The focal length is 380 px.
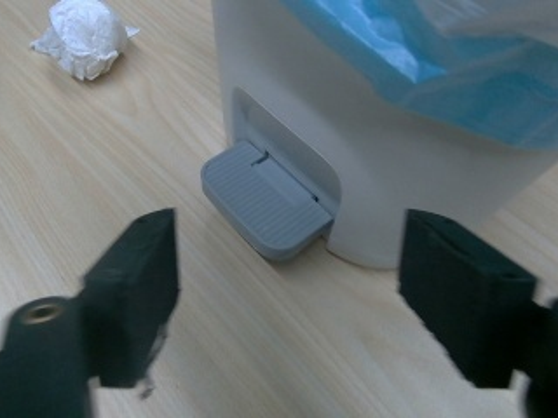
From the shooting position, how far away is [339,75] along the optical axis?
0.12m

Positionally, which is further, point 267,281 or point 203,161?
point 203,161

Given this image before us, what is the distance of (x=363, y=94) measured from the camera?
0.12m

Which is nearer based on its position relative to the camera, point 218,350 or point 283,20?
point 283,20

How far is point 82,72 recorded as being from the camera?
252mm

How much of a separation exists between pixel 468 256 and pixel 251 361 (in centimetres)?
12.8

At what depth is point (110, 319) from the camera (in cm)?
6.5

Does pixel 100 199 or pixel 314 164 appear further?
pixel 100 199

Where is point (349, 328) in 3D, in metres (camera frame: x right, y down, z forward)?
(0.035, 0.060, 0.191)

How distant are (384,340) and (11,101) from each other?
28.2cm

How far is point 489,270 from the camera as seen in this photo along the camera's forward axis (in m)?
0.07

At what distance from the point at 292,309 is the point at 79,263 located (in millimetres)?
114

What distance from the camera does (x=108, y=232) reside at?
8.08 inches

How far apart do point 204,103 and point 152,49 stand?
7.3 centimetres

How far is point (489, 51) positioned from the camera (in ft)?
0.30

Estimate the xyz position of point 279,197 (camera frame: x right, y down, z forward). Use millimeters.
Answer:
(0, -6, 192)

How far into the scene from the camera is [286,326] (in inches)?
7.40

